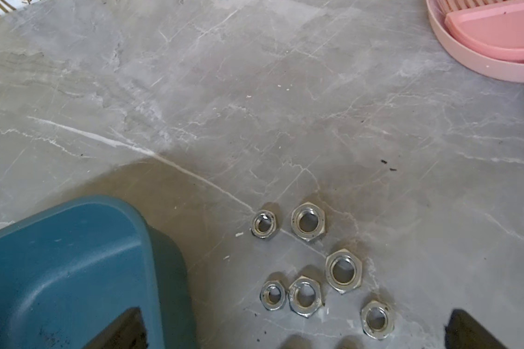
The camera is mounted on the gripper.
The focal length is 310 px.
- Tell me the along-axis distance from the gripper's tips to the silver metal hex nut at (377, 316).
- 72 mm
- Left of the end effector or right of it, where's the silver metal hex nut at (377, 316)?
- right
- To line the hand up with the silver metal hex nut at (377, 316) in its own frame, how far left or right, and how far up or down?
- 55 mm to the right, then 92 mm down
